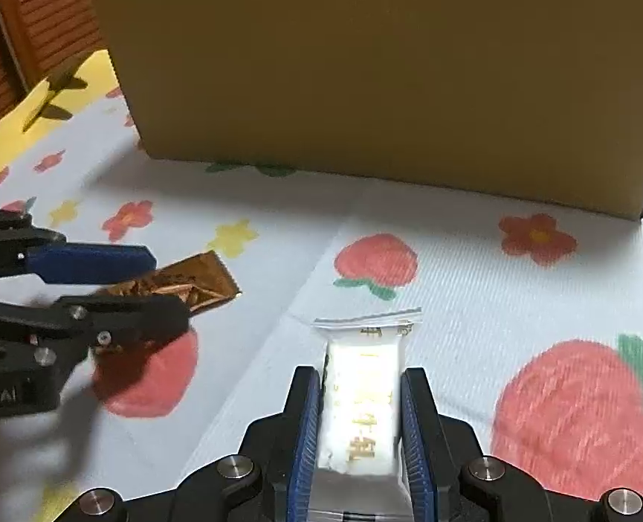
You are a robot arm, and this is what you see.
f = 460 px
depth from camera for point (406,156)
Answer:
21.1 centimetres
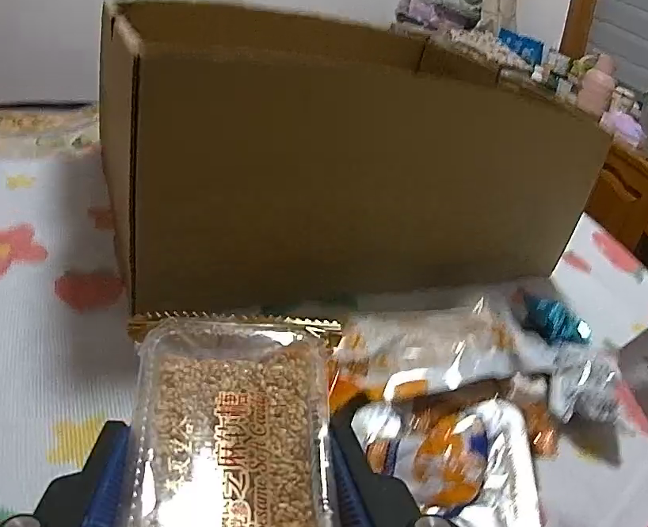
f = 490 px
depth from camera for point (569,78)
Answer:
168.3 centimetres
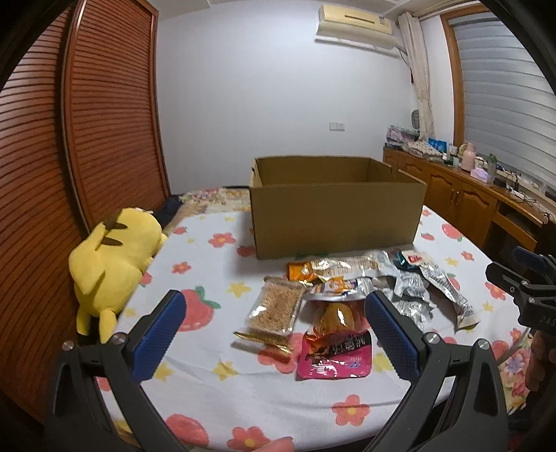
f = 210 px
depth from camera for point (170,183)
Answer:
212.2 centimetres
